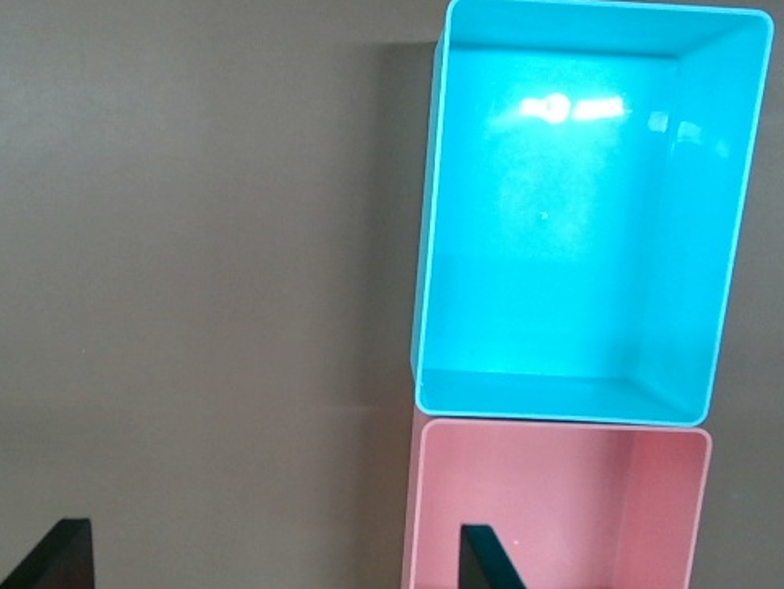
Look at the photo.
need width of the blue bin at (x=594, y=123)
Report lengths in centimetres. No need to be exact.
24 centimetres
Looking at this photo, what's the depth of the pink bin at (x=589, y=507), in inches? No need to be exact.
25 inches
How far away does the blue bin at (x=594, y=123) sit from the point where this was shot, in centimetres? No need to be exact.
56 centimetres
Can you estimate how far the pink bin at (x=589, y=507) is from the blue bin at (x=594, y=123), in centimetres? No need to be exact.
37 centimetres
